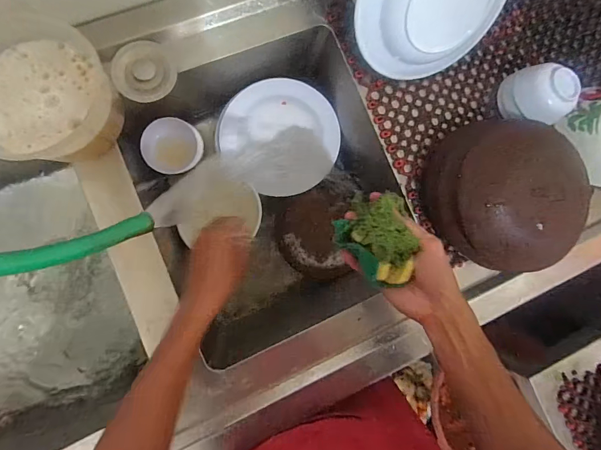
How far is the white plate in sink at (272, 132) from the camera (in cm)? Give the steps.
Opposite edges: (215, 137), (341, 137)
Actual size: about 24.5 cm
Size in pixels = 341 - 215 = 126 px
Focal length: about 370 px
Distance = focal length * actual size / size in pixels = 370 * 24.5 / 126 = 71.9 cm
